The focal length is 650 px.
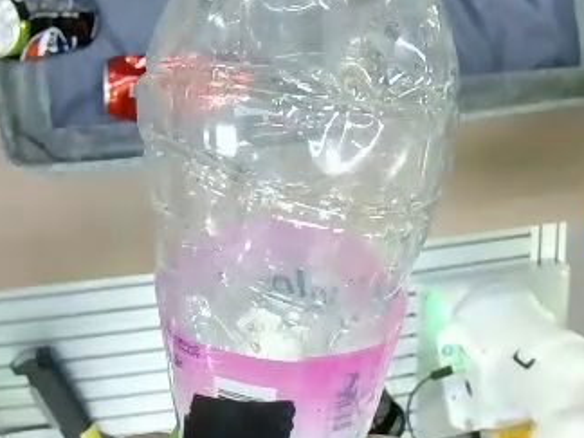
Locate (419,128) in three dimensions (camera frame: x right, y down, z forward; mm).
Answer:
(17, -12, 84)

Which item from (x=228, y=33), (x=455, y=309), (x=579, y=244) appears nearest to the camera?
(x=228, y=33)

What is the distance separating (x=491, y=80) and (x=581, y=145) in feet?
0.481

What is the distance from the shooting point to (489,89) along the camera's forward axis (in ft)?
2.140

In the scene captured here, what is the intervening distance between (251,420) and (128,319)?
2.389 feet

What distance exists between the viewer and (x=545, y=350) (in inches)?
27.94

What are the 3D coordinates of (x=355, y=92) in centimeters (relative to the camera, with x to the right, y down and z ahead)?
(0.8, -1.6, 8.2)

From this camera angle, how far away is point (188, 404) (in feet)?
0.319

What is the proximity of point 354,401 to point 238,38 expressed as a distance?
55 mm

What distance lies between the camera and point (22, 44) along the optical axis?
46.5cm

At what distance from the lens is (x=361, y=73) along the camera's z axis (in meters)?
0.082

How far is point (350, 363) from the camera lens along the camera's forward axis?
0.302 feet

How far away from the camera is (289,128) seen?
0.263ft

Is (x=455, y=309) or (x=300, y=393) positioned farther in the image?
(x=455, y=309)

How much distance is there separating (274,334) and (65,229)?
56.3cm

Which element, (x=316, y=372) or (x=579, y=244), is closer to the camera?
(x=316, y=372)

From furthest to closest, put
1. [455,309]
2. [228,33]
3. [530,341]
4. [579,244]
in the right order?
[579,244] → [455,309] → [530,341] → [228,33]

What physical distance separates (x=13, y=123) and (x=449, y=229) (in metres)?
0.453

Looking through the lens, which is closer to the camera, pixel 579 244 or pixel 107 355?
pixel 107 355

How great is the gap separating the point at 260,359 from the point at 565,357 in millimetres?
685

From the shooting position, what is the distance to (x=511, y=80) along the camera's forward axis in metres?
0.657

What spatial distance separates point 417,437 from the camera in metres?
0.912

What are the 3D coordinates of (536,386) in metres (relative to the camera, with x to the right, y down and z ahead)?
(0.279, 0.187, 0.691)
